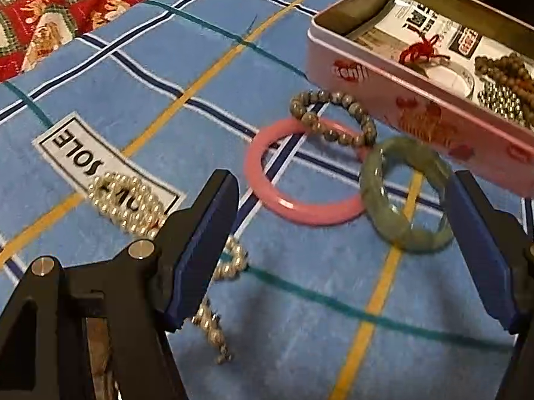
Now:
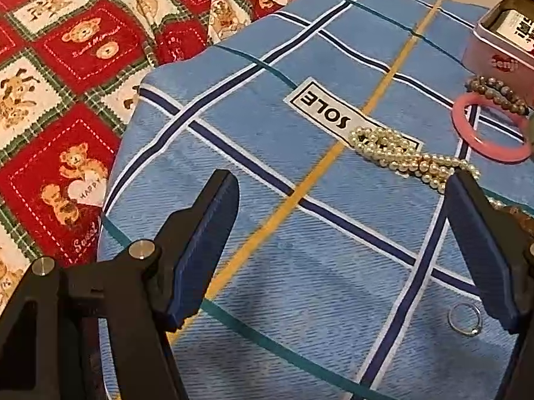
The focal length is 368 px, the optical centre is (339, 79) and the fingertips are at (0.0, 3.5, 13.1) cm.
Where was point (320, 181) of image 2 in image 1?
[36, 240]
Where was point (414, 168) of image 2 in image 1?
[143, 233]
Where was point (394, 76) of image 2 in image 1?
[186, 101]
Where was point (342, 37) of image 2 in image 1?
[139, 57]
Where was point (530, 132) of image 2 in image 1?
[364, 175]
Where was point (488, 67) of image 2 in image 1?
[332, 78]
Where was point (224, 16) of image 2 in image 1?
[44, 44]
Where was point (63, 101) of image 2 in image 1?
out of view
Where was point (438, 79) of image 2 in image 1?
[250, 100]
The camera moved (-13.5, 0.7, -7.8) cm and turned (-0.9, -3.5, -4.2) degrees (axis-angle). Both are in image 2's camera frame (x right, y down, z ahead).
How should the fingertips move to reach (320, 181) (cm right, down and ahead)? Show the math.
Match in image 1: (36, 240)
Lens distortion: too large to triangulate
Estimated depth ≈ 20.7 cm
Right of the camera ≈ -1.1 cm
Down from the camera ≈ 5.9 cm
Offset = (right, down, depth) - fingertips = (-1.1, 5.9, 20.7) - (0.0, 3.5, 13.1) = (-1.1, 2.4, 7.6) cm
Is that point where the fingertips would close? no
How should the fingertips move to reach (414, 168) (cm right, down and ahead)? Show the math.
Match in image 1: (143, 233)
Lens distortion: too large to triangulate
Estimated depth ≈ 23.1 cm
Right of the camera ≈ 4.9 cm
Down from the camera ≈ 5.7 cm
Offset = (right, down, depth) - fingertips = (4.9, 5.7, 23.1) - (0.0, 3.5, 13.1) = (4.9, 2.2, 10.0) cm
Is that point where the fingertips would close? no
